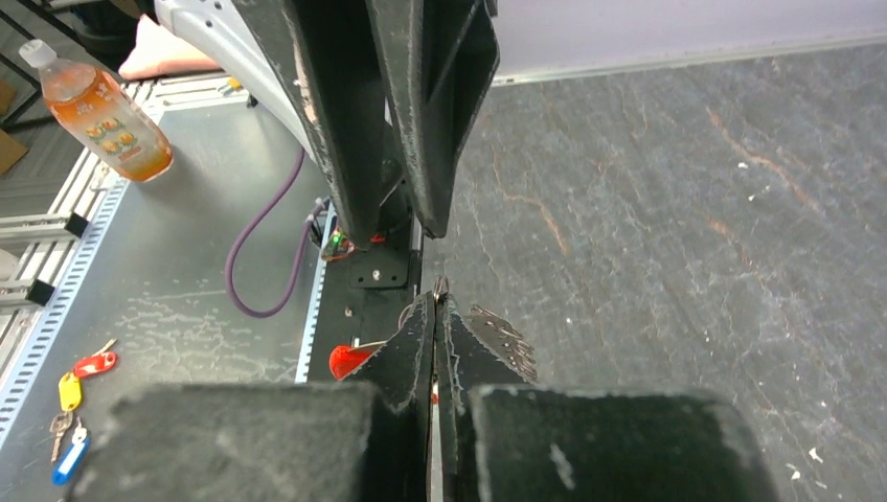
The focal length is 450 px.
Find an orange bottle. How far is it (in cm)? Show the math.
Location: (93, 110)
Edge pixels: (70, 132), (118, 84)
Apparent span = sqrt((118 - 70)^2 + (132 - 84)^2) = 68 px
Actual span: about 8.6 cm
Distance = focal length * actual span / apparent span = 450 * 8.6 / 68 = 56.9 cm
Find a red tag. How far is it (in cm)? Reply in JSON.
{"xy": [93, 365], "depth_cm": 52.7}
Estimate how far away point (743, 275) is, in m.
0.463
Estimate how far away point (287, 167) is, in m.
0.648
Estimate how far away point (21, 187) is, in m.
1.962
